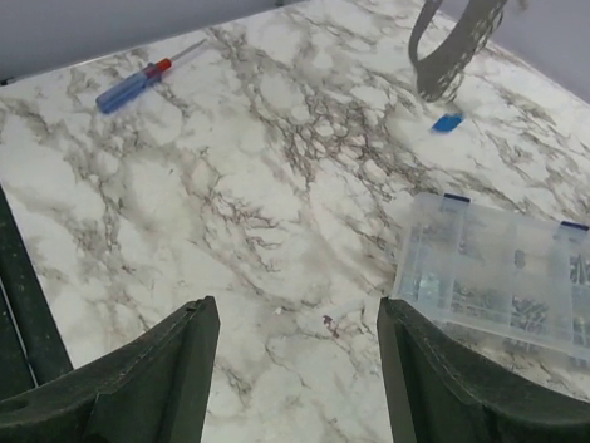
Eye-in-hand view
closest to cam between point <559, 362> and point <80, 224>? point <559, 362>
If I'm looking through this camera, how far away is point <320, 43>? 745 millimeters
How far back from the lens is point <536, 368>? 414 millimeters
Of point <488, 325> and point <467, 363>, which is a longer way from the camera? point <488, 325>
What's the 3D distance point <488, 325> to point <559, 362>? 82 millimeters
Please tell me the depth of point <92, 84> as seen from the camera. 667 millimeters
